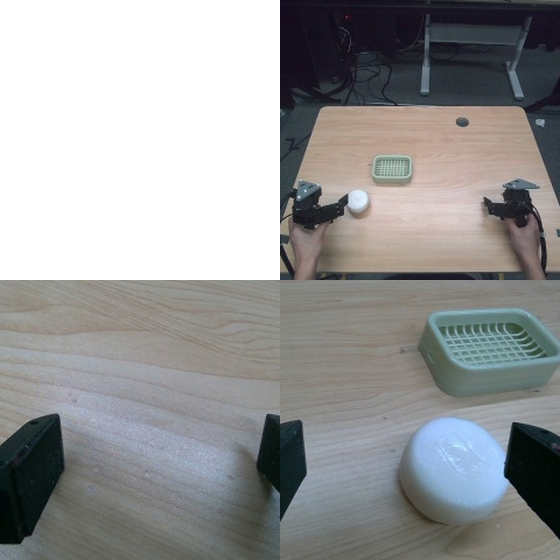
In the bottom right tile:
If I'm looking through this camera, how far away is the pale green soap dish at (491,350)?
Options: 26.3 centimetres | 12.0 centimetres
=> 26.3 centimetres
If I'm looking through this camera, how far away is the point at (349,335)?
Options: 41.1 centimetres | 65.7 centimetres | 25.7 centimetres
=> 25.7 centimetres
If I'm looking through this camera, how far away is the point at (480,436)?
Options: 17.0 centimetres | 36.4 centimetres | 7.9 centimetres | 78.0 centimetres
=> 17.0 centimetres
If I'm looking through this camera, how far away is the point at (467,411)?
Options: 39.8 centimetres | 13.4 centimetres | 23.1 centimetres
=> 23.1 centimetres
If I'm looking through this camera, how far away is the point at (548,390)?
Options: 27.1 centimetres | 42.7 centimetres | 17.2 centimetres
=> 27.1 centimetres
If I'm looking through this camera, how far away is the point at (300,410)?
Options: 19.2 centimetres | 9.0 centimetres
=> 19.2 centimetres
